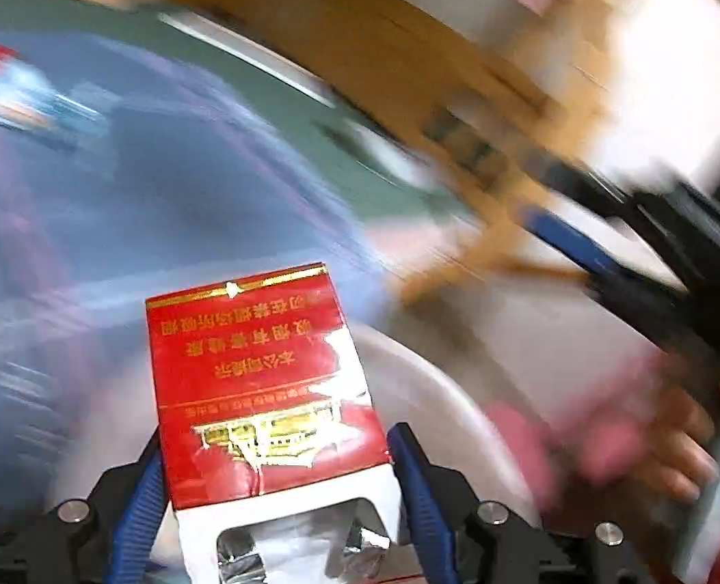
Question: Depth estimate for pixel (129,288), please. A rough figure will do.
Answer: 25 cm

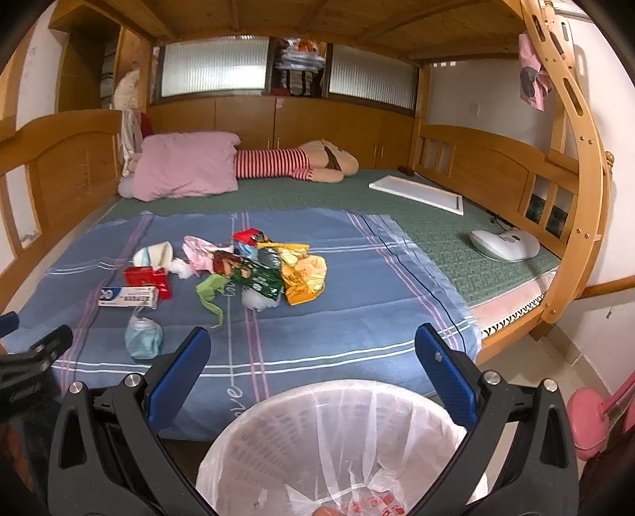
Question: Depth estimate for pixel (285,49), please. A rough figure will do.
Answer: 130 cm

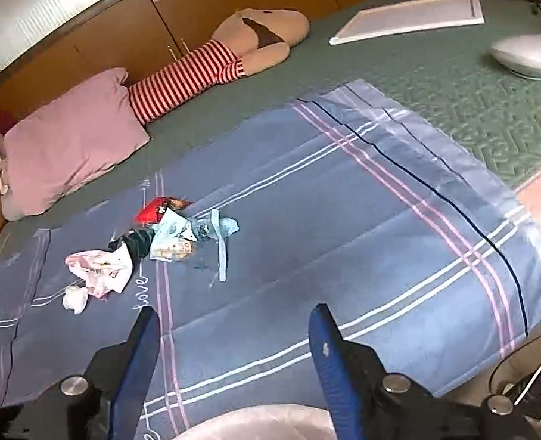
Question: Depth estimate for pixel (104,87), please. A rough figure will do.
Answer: 112 cm

